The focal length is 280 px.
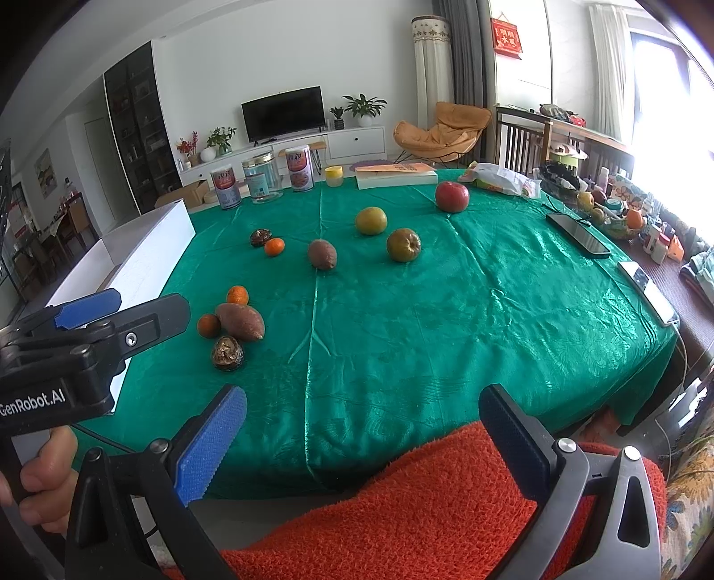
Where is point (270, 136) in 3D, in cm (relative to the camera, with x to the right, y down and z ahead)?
(-101.5, -189.7, 251.7)

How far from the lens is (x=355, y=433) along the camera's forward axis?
0.724 feet

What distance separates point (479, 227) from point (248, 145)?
3.086 metres

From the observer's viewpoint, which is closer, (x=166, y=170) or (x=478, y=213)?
(x=478, y=213)

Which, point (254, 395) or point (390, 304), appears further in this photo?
point (390, 304)

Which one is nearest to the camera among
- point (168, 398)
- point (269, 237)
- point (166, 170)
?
point (168, 398)

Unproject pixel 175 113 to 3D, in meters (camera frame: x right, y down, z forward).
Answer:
(-2.140, -2.220, 2.011)

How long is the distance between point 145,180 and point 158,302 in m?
3.816

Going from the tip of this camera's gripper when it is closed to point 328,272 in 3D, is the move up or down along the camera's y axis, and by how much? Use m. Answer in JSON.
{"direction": "up", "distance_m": 0.086}

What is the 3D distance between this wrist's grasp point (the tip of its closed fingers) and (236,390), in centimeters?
6.0

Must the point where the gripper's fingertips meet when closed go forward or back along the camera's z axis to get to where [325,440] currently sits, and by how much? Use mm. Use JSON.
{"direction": "forward", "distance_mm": 88}

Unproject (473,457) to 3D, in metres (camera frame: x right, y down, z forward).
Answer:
(0.076, 0.101, 0.155)

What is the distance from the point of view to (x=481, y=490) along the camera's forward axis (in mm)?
130

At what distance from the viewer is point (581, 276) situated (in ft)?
1.106

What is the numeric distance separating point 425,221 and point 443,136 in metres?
2.016

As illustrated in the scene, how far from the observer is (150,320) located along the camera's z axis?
0.296ft

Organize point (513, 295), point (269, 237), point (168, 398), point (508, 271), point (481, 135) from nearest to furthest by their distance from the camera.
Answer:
1. point (168, 398)
2. point (513, 295)
3. point (508, 271)
4. point (269, 237)
5. point (481, 135)

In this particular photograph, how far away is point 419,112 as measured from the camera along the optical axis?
7.750ft

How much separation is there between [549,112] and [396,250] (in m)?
2.537

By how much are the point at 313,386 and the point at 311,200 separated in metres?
0.504

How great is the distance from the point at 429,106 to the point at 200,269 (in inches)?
113.59

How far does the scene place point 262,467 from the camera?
209mm

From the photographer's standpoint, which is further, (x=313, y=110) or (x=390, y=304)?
(x=313, y=110)

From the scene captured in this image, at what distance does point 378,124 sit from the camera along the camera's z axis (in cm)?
255.9

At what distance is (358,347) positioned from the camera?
290 millimetres

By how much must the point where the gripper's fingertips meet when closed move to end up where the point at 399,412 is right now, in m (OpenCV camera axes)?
(0.033, 0.057, 0.103)

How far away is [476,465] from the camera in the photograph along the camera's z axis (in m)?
0.148
